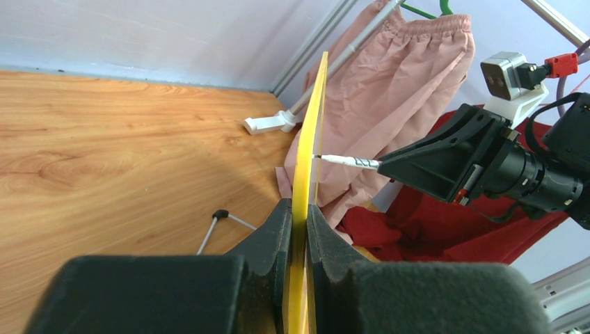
Query: fingertips—the marker at (359,163) distance?
Result: approx. 0.194 metres
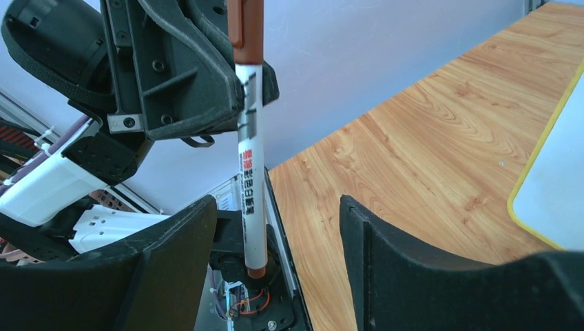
Query: fingertips—the whiteboard at (548,201) distance?
Result: approx. 0.331 metres
